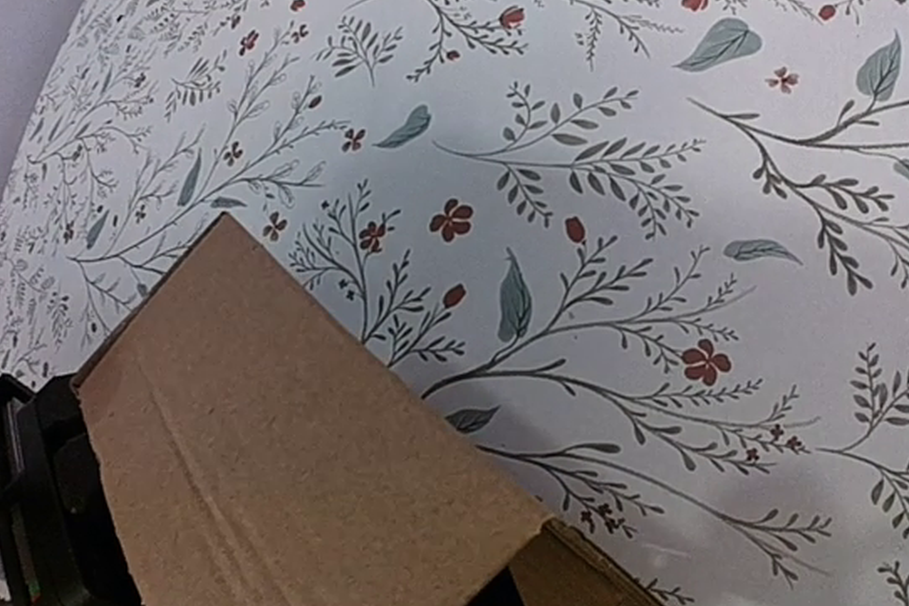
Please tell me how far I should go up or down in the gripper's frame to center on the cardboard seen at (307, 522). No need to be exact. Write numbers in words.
up two centimetres
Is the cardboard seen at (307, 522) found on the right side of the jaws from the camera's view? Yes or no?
no
